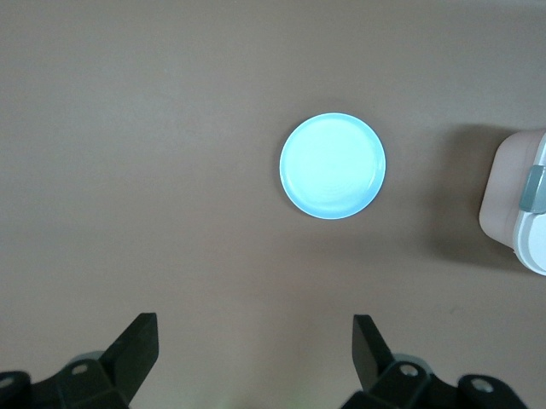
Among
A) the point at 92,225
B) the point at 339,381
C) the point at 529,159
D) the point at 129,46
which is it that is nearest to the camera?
the point at 529,159

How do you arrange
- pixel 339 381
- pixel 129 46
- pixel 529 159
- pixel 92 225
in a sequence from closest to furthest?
pixel 529 159 → pixel 129 46 → pixel 92 225 → pixel 339 381

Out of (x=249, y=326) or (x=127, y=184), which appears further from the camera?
(x=249, y=326)

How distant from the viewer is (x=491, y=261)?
626mm

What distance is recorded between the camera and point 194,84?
0.574 metres

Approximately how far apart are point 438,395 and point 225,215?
21.06 inches

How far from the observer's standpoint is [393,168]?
1.961 feet

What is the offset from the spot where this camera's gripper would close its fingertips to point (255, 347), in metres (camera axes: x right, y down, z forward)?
(-0.030, 0.216, 0.493)

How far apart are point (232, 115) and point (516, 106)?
0.501 m

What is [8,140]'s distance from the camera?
23.22 inches

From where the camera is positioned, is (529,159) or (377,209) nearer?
(529,159)

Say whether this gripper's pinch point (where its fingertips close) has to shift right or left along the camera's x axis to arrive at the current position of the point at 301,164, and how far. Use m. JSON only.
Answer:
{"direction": "right", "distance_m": 0.057}

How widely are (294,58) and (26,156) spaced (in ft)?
1.686

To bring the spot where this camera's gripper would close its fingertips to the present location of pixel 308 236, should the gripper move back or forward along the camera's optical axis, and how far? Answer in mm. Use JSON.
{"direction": "forward", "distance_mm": 455}

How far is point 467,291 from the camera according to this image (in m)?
0.637

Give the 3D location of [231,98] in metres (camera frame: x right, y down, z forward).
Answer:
(-0.077, -0.192, 0.578)

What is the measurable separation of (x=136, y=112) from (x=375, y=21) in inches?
17.41

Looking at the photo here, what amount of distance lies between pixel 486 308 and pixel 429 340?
12.7 cm

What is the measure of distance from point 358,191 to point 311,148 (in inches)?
4.53

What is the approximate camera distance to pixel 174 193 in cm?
60.6

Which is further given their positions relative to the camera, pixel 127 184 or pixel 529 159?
pixel 127 184

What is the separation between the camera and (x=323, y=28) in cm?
55.8

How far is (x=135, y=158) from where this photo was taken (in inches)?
23.45

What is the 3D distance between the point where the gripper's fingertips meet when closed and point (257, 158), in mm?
457

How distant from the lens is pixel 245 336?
0.654 meters

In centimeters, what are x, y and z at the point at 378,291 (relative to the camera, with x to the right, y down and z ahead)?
(19.8, 16.2, 63.7)

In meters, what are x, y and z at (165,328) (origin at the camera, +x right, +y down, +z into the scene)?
(-0.219, 0.239, 0.651)
